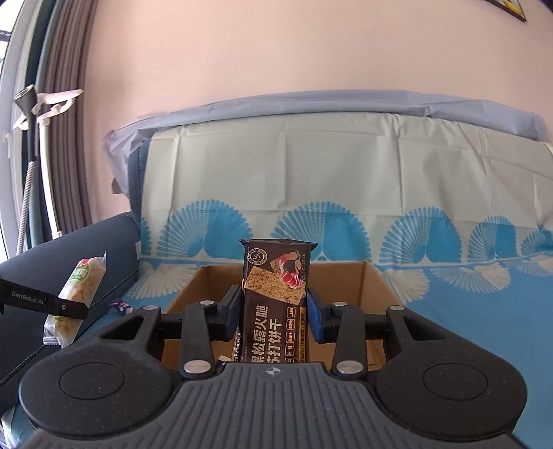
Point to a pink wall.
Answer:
(276, 51)

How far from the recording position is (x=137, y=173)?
0.689 m

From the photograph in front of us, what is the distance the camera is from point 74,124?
799 mm

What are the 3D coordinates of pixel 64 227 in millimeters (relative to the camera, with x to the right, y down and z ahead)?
(-852, -16, 796)

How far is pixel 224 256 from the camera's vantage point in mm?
655

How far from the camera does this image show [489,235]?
23.98 inches

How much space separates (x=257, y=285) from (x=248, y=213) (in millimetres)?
534

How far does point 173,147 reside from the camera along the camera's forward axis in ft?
2.262

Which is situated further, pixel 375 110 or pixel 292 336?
pixel 375 110

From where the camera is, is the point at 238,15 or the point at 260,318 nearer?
the point at 260,318

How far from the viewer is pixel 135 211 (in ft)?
2.244

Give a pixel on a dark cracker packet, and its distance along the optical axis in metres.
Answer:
[275,293], 0.133 metres

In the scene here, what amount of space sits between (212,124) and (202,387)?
2.419 feet

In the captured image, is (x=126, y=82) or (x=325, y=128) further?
(x=126, y=82)

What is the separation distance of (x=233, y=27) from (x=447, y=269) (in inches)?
41.79

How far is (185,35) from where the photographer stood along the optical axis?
0.734 meters

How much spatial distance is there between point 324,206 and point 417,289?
1.035 ft

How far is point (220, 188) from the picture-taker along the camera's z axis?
671 mm

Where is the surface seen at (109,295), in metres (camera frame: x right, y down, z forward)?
(-0.384, 0.150, 0.503)
